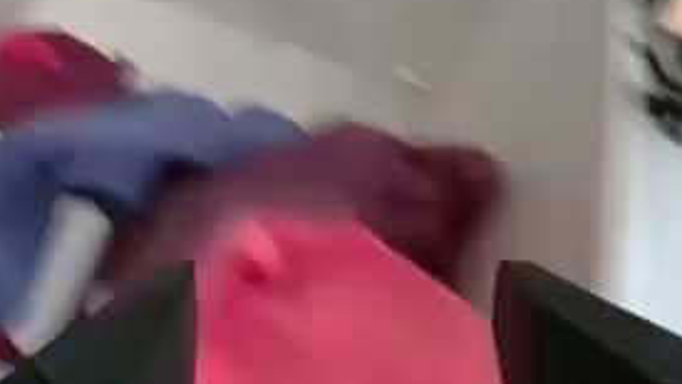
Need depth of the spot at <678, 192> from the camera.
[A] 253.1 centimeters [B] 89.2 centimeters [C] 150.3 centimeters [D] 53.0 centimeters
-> [D] 53.0 centimeters
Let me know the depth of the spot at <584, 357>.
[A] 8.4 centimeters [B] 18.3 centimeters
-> [A] 8.4 centimeters
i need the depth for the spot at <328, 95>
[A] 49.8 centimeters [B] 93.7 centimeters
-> [A] 49.8 centimeters
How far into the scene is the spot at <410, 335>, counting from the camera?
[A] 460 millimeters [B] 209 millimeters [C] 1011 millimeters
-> [B] 209 millimeters
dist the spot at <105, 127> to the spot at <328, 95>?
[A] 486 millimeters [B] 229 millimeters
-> [B] 229 millimeters
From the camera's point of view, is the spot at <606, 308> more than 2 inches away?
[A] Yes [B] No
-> [A] Yes
